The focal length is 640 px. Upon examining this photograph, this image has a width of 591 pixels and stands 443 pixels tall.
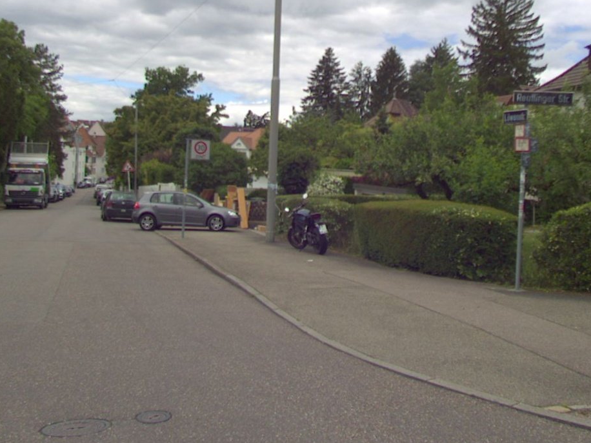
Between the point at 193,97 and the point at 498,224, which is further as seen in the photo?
the point at 193,97

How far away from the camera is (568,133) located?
11.8 meters

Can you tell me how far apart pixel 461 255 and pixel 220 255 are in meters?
5.51

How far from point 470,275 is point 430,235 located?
3.24ft

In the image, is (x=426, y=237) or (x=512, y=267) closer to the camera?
(x=512, y=267)

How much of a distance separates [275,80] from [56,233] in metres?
8.30

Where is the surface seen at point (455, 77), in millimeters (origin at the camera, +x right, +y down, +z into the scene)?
(18406, -16179, 73841)

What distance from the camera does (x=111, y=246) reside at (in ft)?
53.0

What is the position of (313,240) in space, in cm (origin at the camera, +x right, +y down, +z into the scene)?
(41, 42, 1480)

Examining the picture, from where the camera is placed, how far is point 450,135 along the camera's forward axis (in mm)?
16516

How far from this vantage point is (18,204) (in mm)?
39473

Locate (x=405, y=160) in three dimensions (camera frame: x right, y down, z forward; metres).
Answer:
(2.85, -1.55, 16.75)

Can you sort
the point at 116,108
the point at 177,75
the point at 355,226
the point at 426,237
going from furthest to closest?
the point at 177,75
the point at 116,108
the point at 355,226
the point at 426,237

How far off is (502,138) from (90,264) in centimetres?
1027

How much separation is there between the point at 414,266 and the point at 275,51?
27.8ft

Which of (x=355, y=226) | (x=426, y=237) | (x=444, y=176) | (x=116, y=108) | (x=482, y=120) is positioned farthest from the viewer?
(x=116, y=108)

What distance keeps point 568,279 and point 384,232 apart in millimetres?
3891

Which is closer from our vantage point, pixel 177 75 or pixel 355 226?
pixel 355 226

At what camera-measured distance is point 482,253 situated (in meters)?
10.8

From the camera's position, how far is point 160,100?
65.6 metres

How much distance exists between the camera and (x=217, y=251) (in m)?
15.2

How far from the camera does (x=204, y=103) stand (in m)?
67.1

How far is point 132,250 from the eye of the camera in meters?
15.3
